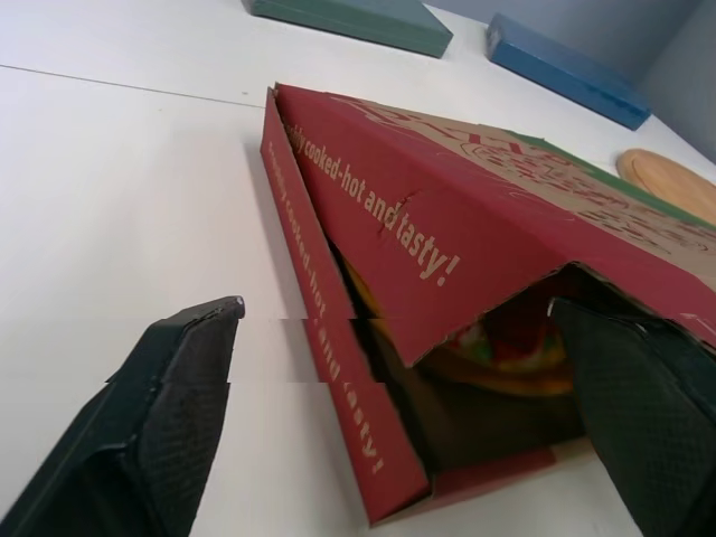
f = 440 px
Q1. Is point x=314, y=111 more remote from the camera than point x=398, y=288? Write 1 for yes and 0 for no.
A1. 1

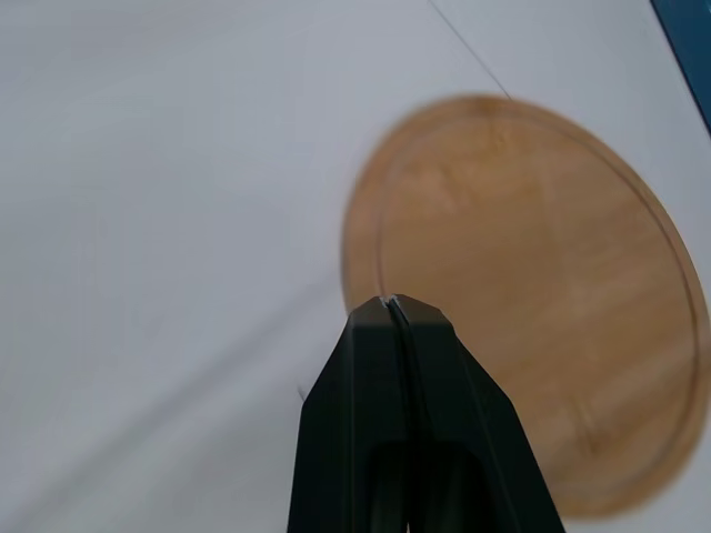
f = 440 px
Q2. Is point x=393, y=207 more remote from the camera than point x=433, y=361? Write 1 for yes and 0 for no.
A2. 1

